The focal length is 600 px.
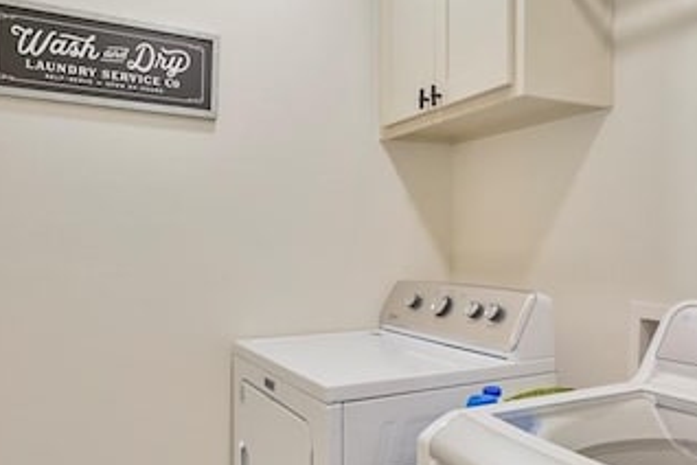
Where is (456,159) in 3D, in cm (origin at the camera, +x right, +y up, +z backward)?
(44, 29, -235)

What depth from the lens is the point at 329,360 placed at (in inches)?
63.5

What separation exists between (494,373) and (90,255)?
4.03ft

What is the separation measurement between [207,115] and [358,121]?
0.54 meters

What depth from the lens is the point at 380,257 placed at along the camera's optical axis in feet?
7.29

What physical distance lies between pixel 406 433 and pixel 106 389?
3.26 feet

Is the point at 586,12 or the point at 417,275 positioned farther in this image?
the point at 417,275

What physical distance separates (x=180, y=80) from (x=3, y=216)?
2.09 feet

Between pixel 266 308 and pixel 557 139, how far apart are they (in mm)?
1110

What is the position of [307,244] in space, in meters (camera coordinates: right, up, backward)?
(-0.13, -0.04, -2.12)

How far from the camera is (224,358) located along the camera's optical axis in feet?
6.52

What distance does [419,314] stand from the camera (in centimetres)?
199

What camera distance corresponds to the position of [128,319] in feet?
6.24

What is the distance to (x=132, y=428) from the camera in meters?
1.90

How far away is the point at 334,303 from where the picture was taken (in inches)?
84.3

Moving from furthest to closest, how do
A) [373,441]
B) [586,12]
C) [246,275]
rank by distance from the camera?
[246,275]
[586,12]
[373,441]

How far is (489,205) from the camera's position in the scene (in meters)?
2.16

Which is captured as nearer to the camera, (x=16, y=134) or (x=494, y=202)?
(x=16, y=134)

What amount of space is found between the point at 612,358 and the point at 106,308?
4.93 feet

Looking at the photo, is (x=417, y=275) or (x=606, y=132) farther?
(x=417, y=275)

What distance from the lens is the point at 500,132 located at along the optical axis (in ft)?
6.88

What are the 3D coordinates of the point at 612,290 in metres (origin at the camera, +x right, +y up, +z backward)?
(0.77, -0.17, -1.65)

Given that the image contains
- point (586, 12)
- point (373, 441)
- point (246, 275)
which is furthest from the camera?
point (246, 275)
